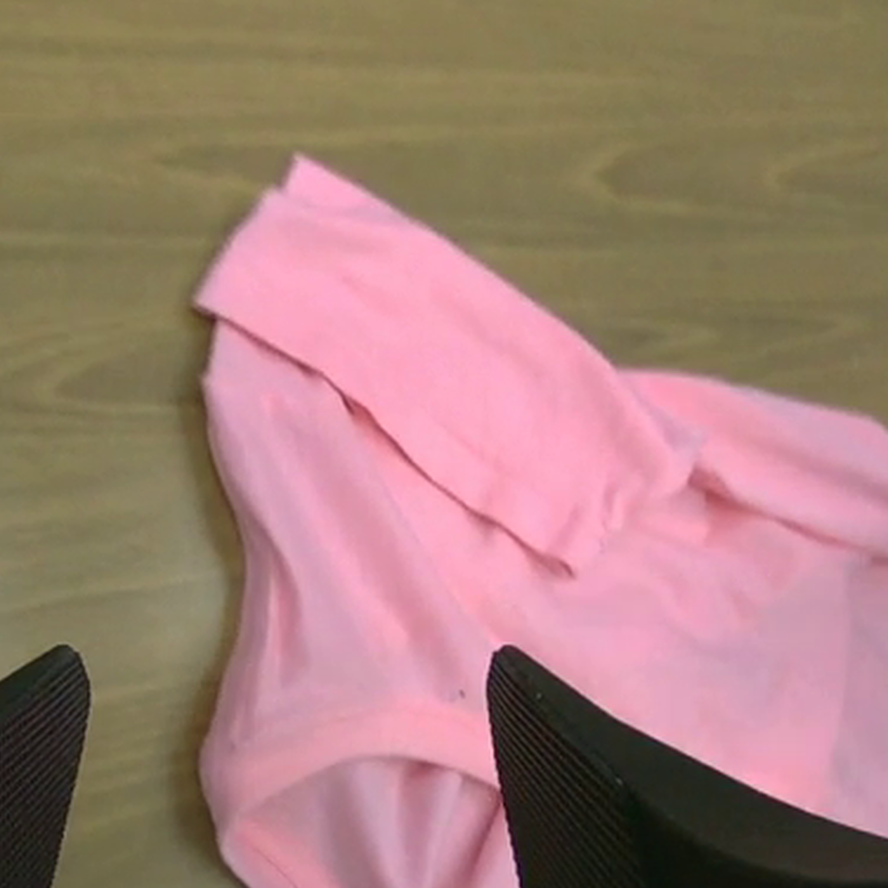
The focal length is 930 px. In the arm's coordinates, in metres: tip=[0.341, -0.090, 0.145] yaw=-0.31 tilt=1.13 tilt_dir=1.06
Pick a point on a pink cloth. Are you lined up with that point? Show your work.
Pink cloth: pixel (811, 596)
Spot straight below the gripper: (122, 692)
Gap right in the picture ~ 0.291 m
Gap up in the picture ~ 0.044 m
Picture right, in the arm's axes = (cos(yaw), sin(yaw)) = (cos(-0.31), sin(-0.31)) = (0.952, -0.305)
Picture up, in the arm's axes = (-sin(yaw), cos(yaw)) = (0.305, 0.952)
Move = gap right * picture right + gap up * picture up = 0.291 * (0.952, -0.305) + 0.044 * (0.305, 0.952) = (0.290, -0.047) m
Goal = tip + move = (0.341, -0.090) + (0.290, -0.047) = (0.631, -0.137) m
Length of the move = sqrt(0.290**2 + (-0.047)**2) = 0.294 m
Lined up (within 0.02 m)? 0.294 >= 0.02, so no
